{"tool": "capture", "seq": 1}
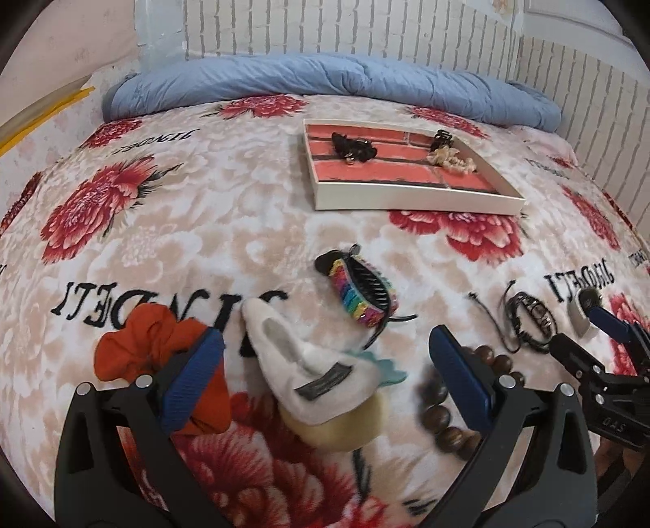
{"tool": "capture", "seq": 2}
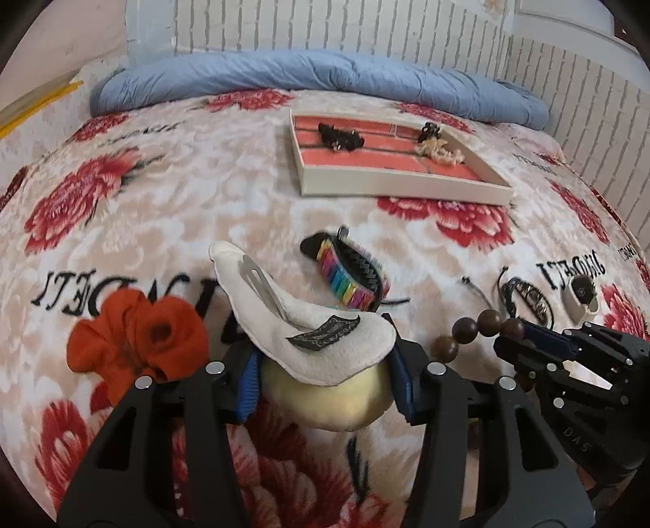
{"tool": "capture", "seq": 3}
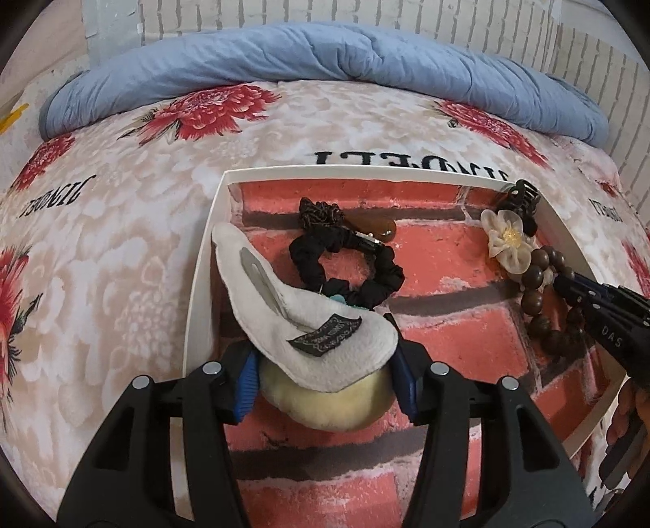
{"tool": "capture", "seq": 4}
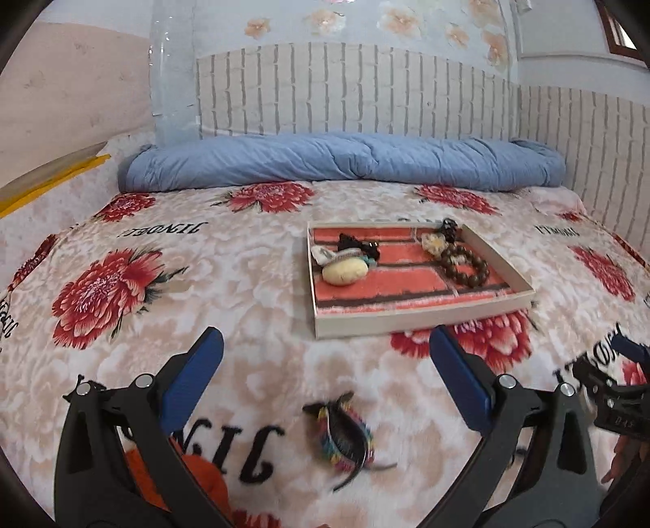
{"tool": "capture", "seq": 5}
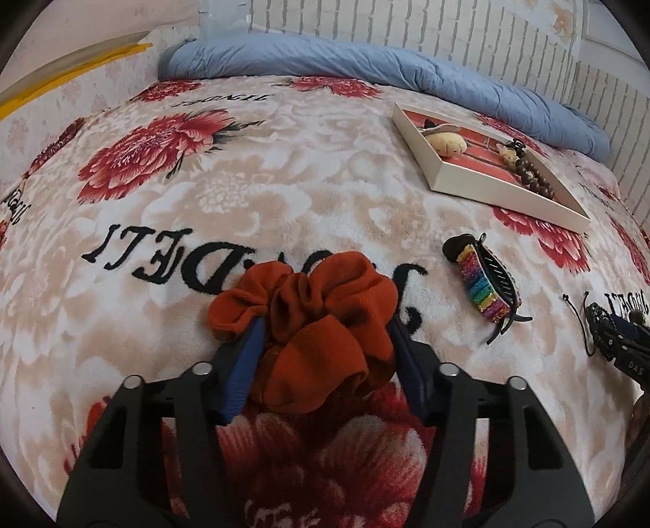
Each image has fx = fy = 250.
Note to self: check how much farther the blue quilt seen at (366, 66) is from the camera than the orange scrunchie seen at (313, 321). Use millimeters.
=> About 519 mm.
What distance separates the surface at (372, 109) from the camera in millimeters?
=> About 422 mm.
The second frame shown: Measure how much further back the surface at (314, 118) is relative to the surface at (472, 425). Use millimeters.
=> About 310 mm.
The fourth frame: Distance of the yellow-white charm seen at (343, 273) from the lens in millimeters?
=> About 323 mm.
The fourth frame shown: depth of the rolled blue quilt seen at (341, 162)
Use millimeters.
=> About 803 mm.
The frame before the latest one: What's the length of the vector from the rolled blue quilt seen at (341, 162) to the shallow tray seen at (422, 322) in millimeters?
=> About 668 mm.
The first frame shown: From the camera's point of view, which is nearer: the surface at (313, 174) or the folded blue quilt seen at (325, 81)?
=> The surface at (313, 174).
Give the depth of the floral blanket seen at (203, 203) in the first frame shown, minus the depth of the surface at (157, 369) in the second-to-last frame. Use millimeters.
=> 64 mm.
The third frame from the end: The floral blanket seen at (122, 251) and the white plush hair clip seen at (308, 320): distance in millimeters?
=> About 170 mm.
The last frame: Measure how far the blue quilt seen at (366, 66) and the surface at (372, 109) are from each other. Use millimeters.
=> About 383 mm.
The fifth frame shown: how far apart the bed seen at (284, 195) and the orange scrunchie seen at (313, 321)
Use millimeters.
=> About 137 mm.
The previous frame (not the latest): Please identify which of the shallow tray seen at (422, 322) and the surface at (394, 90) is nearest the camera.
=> The shallow tray seen at (422, 322).
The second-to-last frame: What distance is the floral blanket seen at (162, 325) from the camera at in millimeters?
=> About 266 mm.
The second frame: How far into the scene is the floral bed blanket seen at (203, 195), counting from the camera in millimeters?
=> About 249 mm.
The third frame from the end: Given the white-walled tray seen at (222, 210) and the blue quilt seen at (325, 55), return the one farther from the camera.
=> The blue quilt.
